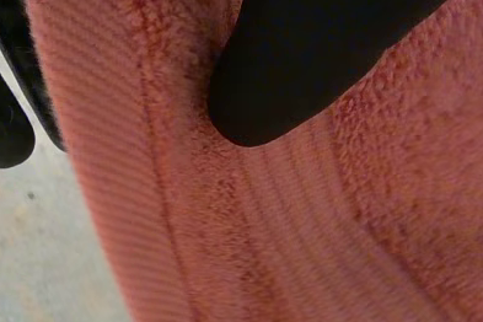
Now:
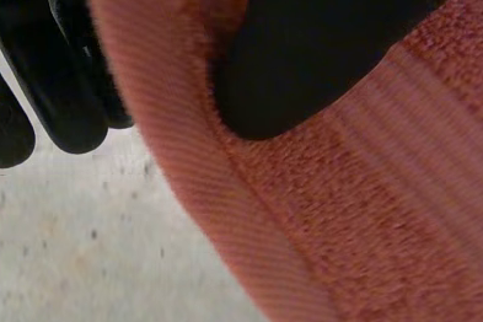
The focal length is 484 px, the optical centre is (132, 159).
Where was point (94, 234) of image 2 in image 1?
[31, 195]
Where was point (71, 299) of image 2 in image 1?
[11, 255]
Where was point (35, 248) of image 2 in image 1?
out of view
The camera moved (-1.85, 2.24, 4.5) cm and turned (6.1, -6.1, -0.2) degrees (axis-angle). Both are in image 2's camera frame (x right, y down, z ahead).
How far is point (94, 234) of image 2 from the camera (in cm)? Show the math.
Same point in image 1: (31, 195)
Lens distortion: small
Without the rotation = (31, 195) rotated by (-6.1, 6.1, 0.2) degrees = (83, 246)
Shift in y = 246 - 234 = 12 px
Pixels from centre = 246 - 159 = 87 px
Depth = (focal length * move down - pixels from centre * move ahead) / shift = (484 * 2.24 - 87 * 4.5) / 12 = (1084.16 - 391.5) / 12 = 692.66 / 12 = 57.7 cm
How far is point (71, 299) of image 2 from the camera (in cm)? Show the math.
Same point in image 1: (11, 255)
Lens distortion: small
Without the rotation = (11, 255) rotated by (-6.1, 6.1, 0.2) degrees = (62, 307)
Shift in x = 62 - 71 = -9 px, too small to triangulate
Depth by eye ~ 53.1 cm
